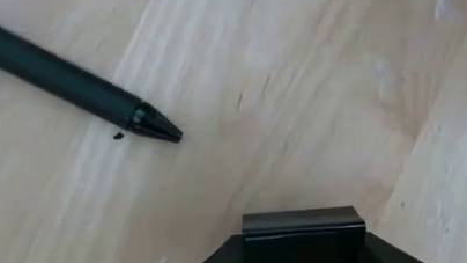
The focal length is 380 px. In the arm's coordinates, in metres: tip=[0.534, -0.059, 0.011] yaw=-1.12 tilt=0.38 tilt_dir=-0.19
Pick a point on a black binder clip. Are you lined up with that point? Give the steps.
Black binder clip: pixel (303, 245)
Spot straight below the gripper: (297, 246)
Error right in the picture ≈ -0.001 m
Error up in the picture ≈ 0.002 m
Picture right, in the arm's axes = (cos(yaw), sin(yaw)) = (cos(-1.12), sin(-1.12)) = (0.436, -0.900)
Picture up, in the arm's axes = (-sin(yaw), cos(yaw)) = (0.900, 0.436)
Move = error right × picture right + error up × picture up = -0.001 × (0.436, -0.900) + 0.002 × (0.900, 0.436) = (0.001, 0.002) m
Goal = tip + move = (0.534, -0.059) + (0.001, 0.002) = (0.535, -0.057) m
Distance to move = √(0.001² + 0.002²) = 0.002 m
Lined up (within 0.02 m)? 0.002 < 0.02, so yes
